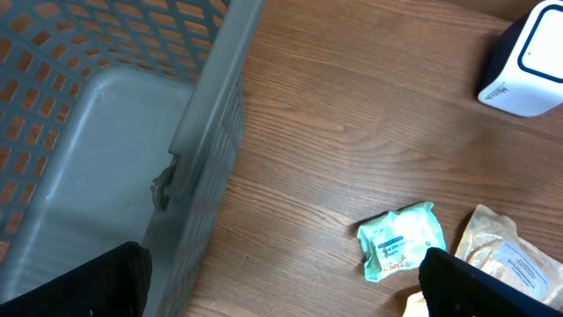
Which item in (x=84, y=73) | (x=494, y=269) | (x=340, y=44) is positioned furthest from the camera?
(x=340, y=44)

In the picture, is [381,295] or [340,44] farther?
[340,44]

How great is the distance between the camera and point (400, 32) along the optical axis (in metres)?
0.443

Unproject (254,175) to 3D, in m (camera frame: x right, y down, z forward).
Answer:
(-0.039, 0.023, 0.405)

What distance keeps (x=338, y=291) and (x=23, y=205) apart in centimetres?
41.3

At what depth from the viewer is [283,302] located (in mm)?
377

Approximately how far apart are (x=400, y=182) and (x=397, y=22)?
9.93 inches

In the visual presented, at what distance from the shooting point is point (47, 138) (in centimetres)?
35.5

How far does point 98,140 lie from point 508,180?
1.886 ft

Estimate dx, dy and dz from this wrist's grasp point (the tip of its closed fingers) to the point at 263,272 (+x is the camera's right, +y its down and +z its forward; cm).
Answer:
(-2.4, 11.8, 28.8)

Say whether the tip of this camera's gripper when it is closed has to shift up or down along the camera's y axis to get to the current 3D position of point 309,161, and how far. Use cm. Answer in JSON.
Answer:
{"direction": "up", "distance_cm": 3.1}

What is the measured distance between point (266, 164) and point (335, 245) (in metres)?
0.146

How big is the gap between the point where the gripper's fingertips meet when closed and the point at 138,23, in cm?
29.5

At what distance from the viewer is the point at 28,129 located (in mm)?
331

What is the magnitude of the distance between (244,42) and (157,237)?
12.3 centimetres

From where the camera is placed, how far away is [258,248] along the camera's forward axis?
388 millimetres

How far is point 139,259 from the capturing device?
93mm

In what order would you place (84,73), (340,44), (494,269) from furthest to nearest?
(340,44), (84,73), (494,269)

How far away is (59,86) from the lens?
0.353 meters

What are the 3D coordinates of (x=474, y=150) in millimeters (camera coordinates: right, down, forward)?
(278, -13, 410)

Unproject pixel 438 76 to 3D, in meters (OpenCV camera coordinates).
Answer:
(0.237, -0.126, 0.430)

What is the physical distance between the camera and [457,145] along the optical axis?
0.411 meters

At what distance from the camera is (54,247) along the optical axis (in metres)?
0.363

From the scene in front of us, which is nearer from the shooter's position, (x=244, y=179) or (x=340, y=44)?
(x=244, y=179)

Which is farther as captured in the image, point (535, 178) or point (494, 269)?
point (535, 178)

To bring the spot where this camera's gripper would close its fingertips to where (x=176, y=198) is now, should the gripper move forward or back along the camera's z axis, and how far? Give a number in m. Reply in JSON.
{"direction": "forward", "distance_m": 0.064}

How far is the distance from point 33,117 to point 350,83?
0.412 m
